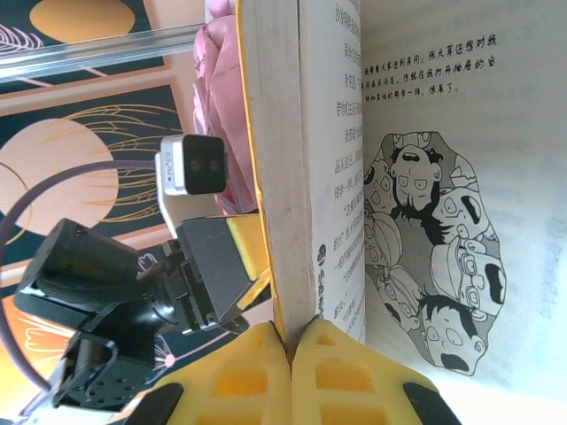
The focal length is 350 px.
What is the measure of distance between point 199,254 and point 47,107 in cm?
77.4

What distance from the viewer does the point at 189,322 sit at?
208mm

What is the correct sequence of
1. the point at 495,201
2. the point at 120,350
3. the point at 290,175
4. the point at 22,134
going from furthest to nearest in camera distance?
the point at 22,134 → the point at 120,350 → the point at 495,201 → the point at 290,175

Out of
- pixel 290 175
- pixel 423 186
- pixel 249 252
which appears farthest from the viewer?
pixel 249 252

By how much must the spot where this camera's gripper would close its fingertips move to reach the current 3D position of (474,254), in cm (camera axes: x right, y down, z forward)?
(7.2, -1.9, 4.2)

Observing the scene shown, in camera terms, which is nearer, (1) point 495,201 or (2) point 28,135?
(1) point 495,201

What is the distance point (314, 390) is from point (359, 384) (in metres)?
0.01

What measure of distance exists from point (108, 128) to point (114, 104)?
0.189 feet

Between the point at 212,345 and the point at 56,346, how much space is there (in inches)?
12.22

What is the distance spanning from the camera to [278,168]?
79 millimetres

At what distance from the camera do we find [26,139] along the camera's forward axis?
745 mm

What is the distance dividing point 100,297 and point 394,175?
0.21 meters

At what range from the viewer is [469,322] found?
147mm

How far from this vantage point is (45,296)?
22.9 cm

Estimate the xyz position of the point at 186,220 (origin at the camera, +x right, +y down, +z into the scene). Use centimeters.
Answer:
(-5.4, 0.3, 19.4)

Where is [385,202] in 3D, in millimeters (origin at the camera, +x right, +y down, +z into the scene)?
(50, -7, 170)

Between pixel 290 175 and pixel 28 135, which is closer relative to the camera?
pixel 290 175

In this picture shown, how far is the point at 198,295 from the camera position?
0.668 feet

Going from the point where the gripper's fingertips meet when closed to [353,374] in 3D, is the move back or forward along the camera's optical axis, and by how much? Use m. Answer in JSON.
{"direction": "back", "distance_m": 0.023}

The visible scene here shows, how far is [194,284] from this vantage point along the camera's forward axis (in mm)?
205

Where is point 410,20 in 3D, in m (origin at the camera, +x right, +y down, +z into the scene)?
(0.049, -0.075, 0.132)

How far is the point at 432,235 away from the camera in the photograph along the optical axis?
0.15 metres

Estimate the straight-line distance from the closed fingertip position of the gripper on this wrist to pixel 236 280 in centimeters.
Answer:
9.0

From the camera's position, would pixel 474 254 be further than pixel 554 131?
Yes

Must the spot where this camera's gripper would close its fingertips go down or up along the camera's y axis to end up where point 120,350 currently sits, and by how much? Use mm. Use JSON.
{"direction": "down", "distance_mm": 69}

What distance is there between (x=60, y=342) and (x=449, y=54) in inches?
32.12

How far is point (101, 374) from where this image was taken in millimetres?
269
